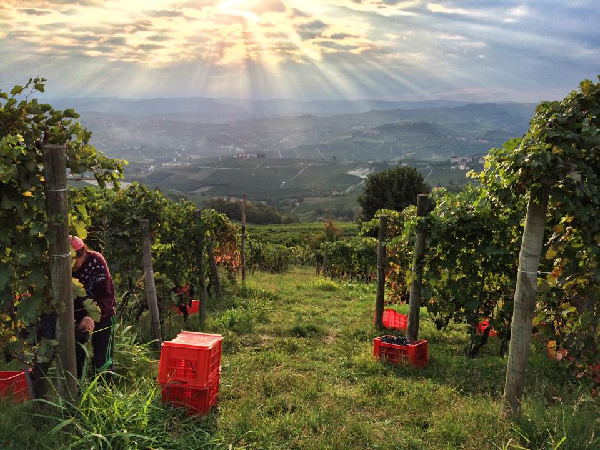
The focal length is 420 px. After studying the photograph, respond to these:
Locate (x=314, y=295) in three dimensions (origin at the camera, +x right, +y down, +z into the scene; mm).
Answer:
(395, 1890, 11172)

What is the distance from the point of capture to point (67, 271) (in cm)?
333

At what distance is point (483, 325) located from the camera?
634 cm

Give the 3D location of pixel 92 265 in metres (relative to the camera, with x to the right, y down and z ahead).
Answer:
(-2.13, 0.42, 4.27)

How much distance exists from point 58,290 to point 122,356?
1.66 m

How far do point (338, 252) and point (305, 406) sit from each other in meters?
14.8

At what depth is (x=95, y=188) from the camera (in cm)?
687

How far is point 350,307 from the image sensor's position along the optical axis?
987cm

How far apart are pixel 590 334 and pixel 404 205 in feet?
117

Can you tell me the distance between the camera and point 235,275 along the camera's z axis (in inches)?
468

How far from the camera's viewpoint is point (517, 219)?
5.70 metres

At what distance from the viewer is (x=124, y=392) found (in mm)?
3967

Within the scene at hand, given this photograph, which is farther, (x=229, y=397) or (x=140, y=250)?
(x=140, y=250)

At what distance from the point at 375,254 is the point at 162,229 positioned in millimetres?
10949

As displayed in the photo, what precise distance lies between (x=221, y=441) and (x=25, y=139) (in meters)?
2.89

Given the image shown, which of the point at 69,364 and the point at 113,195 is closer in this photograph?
the point at 69,364

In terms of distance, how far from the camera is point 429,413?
13.5 feet

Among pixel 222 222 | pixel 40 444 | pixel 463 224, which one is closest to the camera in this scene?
pixel 40 444

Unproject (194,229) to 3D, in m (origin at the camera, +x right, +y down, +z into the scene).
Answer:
(-2.02, 0.09, 7.95)

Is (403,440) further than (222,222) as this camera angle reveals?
No

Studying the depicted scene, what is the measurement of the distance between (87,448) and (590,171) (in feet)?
14.7

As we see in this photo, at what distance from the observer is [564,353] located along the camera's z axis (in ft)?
12.8

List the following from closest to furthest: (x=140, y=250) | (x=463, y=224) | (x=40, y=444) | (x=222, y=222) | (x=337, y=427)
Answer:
(x=40, y=444), (x=337, y=427), (x=463, y=224), (x=140, y=250), (x=222, y=222)
